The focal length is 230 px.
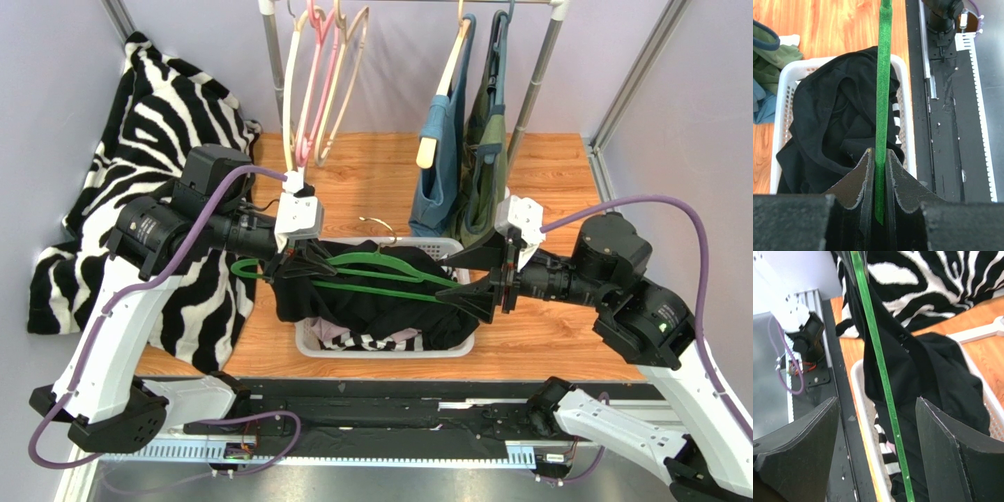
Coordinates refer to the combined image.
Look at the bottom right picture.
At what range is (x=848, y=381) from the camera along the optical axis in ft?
2.029

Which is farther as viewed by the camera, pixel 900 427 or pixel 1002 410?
pixel 1002 410

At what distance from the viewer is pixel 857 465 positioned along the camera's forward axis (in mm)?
505

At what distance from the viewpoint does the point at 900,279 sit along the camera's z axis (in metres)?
0.616

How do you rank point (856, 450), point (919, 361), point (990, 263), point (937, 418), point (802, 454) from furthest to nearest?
point (990, 263)
point (856, 450)
point (919, 361)
point (937, 418)
point (802, 454)

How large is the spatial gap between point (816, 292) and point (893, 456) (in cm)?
65.8

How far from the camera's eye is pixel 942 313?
70.9cm

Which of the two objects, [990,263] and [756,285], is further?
[990,263]

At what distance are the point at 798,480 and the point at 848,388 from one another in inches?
21.09

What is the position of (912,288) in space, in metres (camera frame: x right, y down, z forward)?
(0.097, -0.247, 0.632)

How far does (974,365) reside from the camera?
1.610ft

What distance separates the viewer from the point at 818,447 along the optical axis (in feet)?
0.325

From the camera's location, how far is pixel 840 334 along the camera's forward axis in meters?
0.692

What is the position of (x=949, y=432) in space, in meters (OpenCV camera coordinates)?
(0.027, 0.021, 0.086)

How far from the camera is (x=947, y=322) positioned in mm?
700

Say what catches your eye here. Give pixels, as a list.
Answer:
- bar (878, 356)

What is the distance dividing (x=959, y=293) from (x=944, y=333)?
125 millimetres
